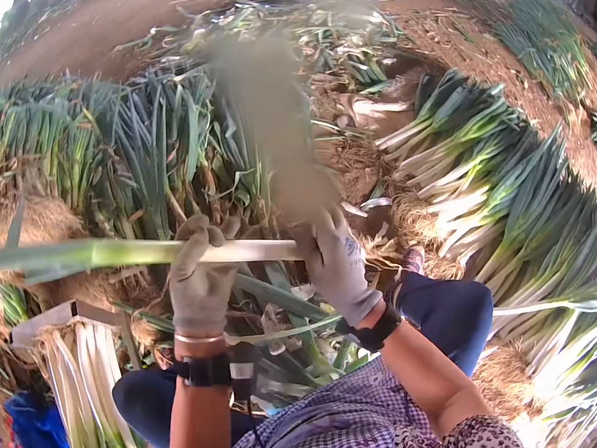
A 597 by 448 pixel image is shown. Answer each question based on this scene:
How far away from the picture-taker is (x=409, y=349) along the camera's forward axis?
30.7cm

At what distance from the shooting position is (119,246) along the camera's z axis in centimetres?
27.3

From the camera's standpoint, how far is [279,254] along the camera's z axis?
0.36 metres

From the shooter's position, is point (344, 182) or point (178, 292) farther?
point (344, 182)

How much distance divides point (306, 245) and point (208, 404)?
22.4cm

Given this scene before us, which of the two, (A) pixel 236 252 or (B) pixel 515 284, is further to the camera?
(B) pixel 515 284

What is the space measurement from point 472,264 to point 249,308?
773 mm

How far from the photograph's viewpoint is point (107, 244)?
265mm

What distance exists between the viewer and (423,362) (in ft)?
0.98

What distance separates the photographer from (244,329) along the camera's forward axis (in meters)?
0.68

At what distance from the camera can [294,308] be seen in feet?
2.27

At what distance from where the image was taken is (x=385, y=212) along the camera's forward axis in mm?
999

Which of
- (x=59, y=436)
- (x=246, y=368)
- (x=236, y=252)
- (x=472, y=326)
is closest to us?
(x=246, y=368)

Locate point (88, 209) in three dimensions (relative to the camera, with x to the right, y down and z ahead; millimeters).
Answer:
(-715, -64, 809)

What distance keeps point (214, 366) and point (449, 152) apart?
1076 mm

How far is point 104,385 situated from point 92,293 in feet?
1.08

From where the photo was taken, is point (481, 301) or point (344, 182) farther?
point (344, 182)

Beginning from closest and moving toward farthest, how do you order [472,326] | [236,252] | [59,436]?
[236,252] → [472,326] → [59,436]

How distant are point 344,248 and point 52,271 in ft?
1.30

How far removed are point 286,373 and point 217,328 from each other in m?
0.38

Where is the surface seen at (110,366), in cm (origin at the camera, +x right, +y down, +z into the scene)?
(-44.9, 33.5, 52.6)

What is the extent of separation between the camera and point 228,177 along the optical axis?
951mm

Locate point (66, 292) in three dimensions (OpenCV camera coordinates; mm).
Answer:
(-711, 197, 662)
